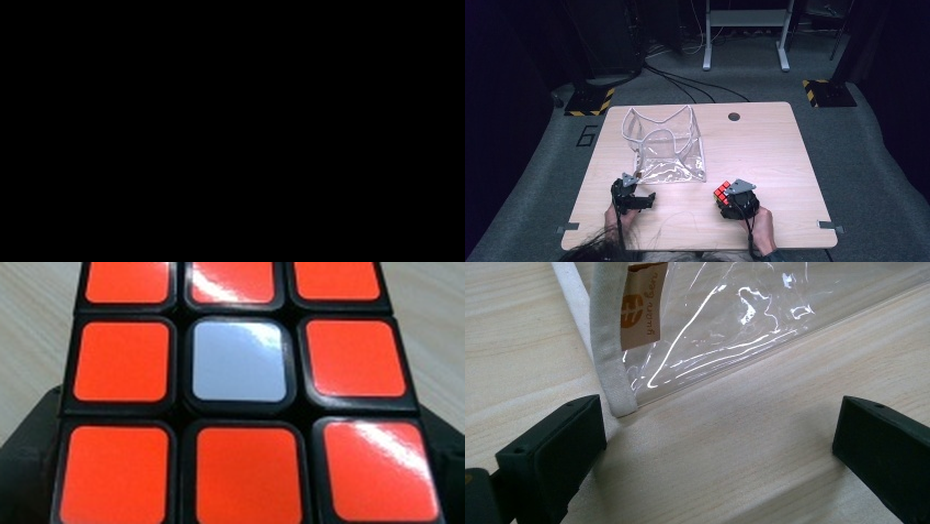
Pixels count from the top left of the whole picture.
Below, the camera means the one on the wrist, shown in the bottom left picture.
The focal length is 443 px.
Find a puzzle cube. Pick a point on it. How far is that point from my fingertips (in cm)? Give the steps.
Where the fingertips would meet: pixel (219, 405), depth ≈ 11.2 cm
Puzzle cube: pixel (240, 384), depth ≈ 6.9 cm
Forward = object depth - fingertip depth = 6.9 - 11.2 = -4.3 cm
Right of the fingertips ≈ 0.0 cm
Down from the fingertips ≈ -0.6 cm
Straight-line distance = sqrt(forward^2 + right^2 + down^2) = sqrt((-4.3)^2 + 0.0^2 + (-0.6)^2) = 4.3 cm
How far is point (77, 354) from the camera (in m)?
0.072
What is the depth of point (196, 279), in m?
0.080
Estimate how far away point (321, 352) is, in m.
0.072
